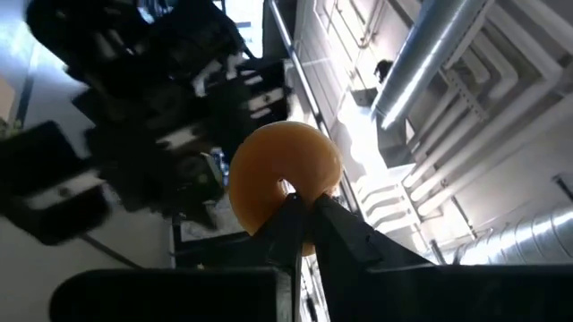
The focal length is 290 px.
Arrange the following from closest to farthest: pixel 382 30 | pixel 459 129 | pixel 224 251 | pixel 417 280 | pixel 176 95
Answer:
pixel 417 280
pixel 176 95
pixel 459 129
pixel 382 30
pixel 224 251

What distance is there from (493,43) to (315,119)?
1903 mm

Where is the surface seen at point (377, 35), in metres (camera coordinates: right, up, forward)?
(1.019, 1.357, 3.185)

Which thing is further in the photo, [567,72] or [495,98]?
[495,98]

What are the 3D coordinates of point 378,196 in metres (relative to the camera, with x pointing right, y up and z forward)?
(1.024, -0.413, 3.185)

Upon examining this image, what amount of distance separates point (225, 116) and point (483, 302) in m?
0.17

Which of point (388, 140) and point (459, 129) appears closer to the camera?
point (459, 129)

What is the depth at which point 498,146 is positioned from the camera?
1.94 meters

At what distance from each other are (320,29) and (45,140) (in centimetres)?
456.1

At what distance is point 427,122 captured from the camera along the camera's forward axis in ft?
8.33

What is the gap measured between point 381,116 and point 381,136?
0.20 metres

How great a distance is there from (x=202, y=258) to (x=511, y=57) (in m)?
4.63

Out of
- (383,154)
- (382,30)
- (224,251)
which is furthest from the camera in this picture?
(224,251)

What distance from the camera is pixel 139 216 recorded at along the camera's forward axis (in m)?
3.67

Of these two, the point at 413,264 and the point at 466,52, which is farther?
the point at 466,52

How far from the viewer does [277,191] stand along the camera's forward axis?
11.2cm

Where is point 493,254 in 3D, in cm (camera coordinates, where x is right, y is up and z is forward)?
(130.8, -60.1, 180.2)

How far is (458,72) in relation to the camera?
2122 millimetres

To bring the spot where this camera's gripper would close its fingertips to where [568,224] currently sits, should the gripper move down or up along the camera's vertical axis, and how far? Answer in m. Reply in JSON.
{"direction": "down", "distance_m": 0.292}

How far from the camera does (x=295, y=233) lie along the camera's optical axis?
7.4cm

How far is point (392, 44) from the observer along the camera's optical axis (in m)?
2.95

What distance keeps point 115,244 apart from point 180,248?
2015mm

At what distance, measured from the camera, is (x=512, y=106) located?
69.29 inches

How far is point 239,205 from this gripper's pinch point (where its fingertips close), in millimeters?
28

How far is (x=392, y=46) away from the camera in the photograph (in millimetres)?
2958

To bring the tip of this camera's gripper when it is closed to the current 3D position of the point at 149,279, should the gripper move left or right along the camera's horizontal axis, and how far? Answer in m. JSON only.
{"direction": "left", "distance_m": 0.027}

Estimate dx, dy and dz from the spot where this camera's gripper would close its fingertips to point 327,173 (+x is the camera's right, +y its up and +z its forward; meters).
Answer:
(0.005, 0.013, 0.000)
